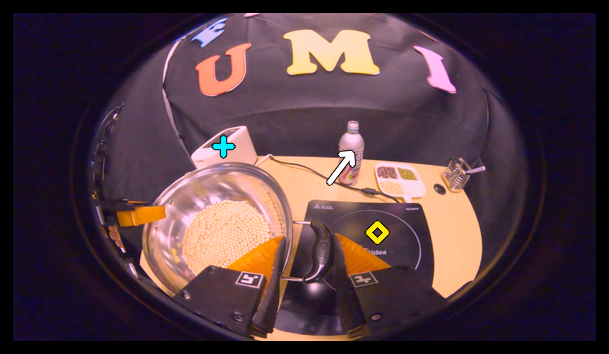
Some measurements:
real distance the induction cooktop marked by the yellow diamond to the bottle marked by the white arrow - 8 inches
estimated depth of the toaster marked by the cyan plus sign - 14 inches
